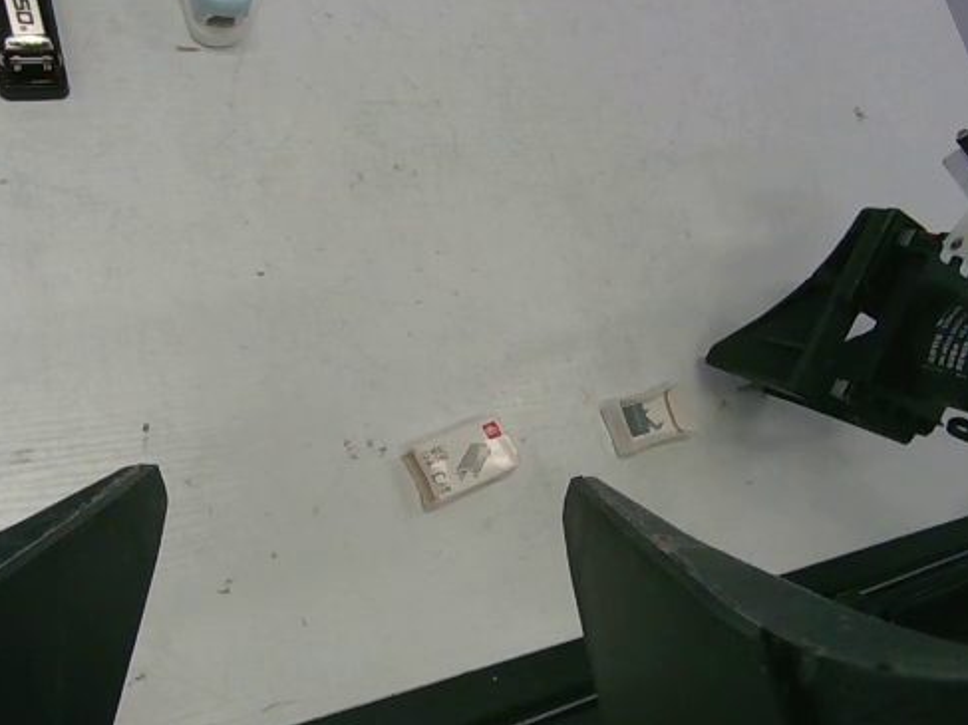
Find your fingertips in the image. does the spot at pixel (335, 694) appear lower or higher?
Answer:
lower
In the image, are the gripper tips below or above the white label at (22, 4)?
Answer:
below
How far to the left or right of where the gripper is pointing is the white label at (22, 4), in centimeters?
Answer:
16.4 cm to the left
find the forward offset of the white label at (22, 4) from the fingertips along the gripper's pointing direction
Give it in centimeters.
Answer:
27.5 cm
